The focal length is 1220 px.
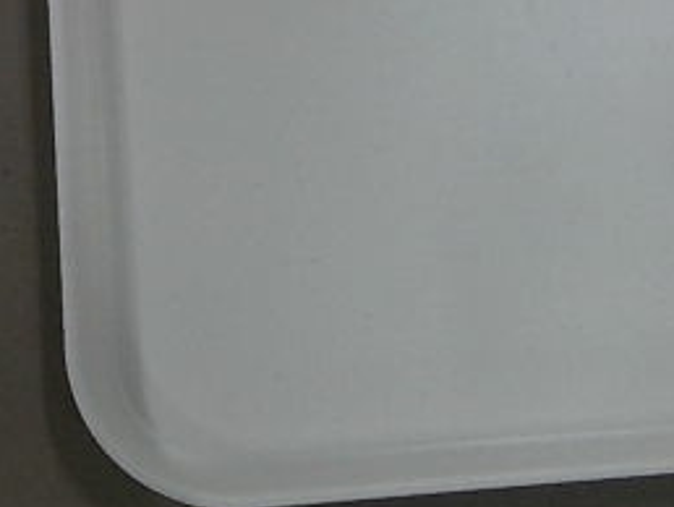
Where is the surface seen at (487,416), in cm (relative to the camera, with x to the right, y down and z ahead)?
(3.2, 3.5, 26.9)

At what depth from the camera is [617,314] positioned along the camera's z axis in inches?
10.95

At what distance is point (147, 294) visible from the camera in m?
0.263

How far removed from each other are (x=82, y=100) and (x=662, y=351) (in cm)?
14.0

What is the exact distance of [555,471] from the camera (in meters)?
0.260

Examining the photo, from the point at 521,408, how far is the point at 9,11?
0.475 ft

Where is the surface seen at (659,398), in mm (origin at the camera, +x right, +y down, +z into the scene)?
(70, 32, 276)

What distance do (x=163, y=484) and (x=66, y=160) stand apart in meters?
0.072

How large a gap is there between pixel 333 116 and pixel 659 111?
0.077 metres

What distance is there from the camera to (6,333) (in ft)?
0.843

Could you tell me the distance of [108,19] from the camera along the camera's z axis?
27.3 cm

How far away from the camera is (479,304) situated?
0.274 m

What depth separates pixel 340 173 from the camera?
10.82 inches

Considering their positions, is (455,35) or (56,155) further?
(455,35)

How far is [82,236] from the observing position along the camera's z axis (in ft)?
0.848

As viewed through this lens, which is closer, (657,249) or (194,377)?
(194,377)

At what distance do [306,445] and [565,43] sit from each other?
11.2cm

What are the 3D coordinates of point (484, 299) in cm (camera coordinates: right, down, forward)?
(3.2, 1.0, 27.4)

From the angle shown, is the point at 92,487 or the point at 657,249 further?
the point at 657,249

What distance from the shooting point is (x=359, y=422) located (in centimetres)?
26.5
